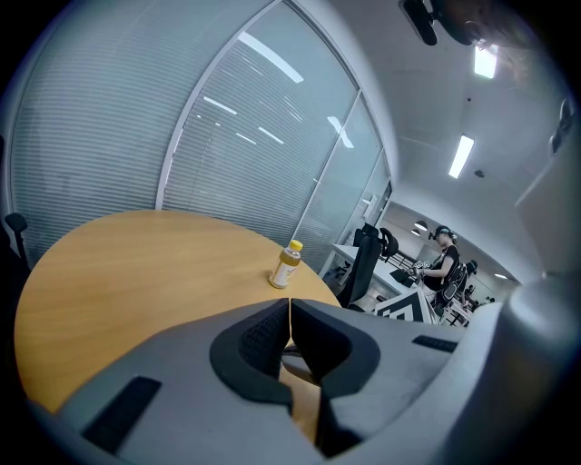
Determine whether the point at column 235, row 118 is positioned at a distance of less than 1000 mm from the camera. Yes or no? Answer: Yes.
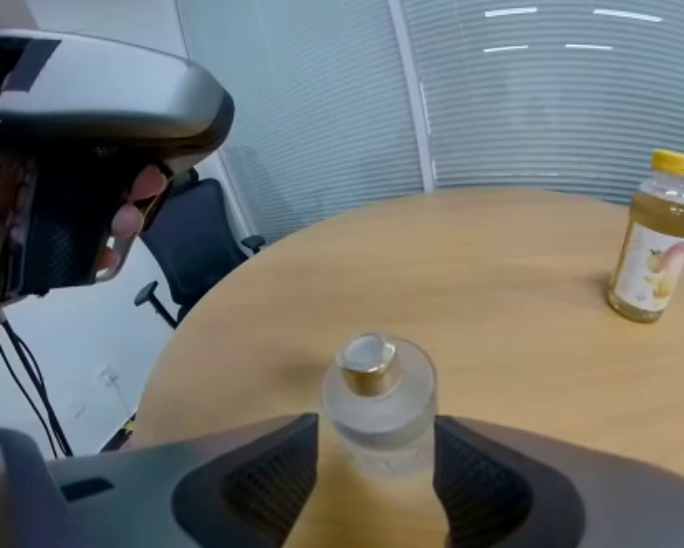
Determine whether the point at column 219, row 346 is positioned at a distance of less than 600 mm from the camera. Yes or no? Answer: Yes.
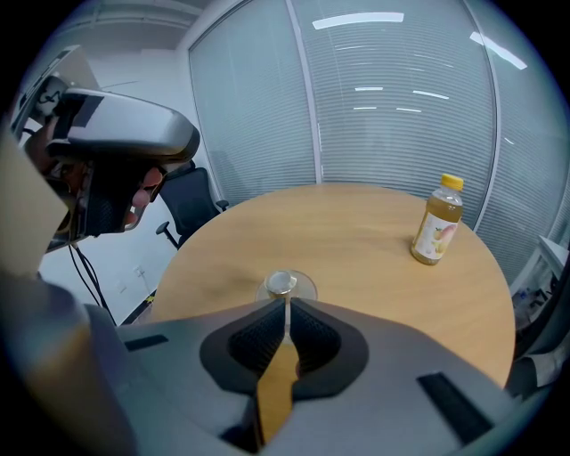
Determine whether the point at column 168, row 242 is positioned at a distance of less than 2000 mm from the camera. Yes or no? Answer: Yes.
